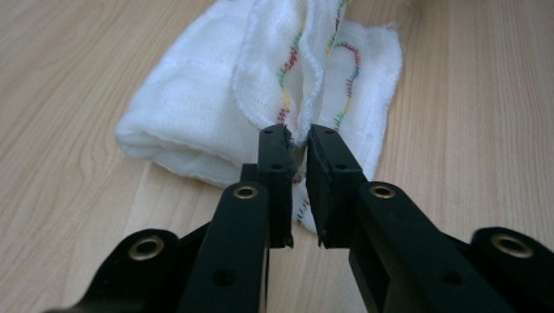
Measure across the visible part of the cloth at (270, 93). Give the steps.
Real size ≈ 15.0 cm
Edges: (136, 93), (392, 93)
Size in pixels = 392 - 136 = 256 px
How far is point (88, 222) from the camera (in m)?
0.147
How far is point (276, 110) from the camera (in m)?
0.108
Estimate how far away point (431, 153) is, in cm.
16.3
